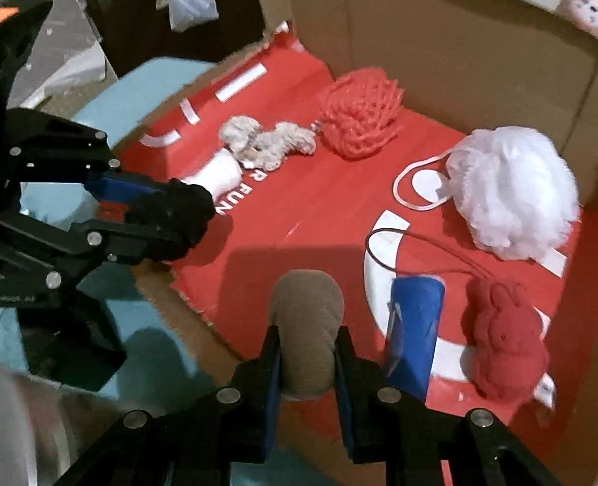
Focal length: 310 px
- Camera distance of the spot at pixel column 469, row 386? [m]
- about 0.137m
- Do you think the cardboard box at column 480, row 56 or the tan roll at column 306, row 333 is closer to the camera?
- the tan roll
- distance from camera to the spot at pixel column 346, row 360? [m]
- about 0.088m
- what's the gap in depth from the spot at pixel column 559, row 194 to the spot at pixel column 258, row 7
[m]
- about 1.105m
- I want the depth gap: how far behind the white sponge at column 514, row 189 is the spot at pixel column 303, row 266? [m]
- about 0.054m
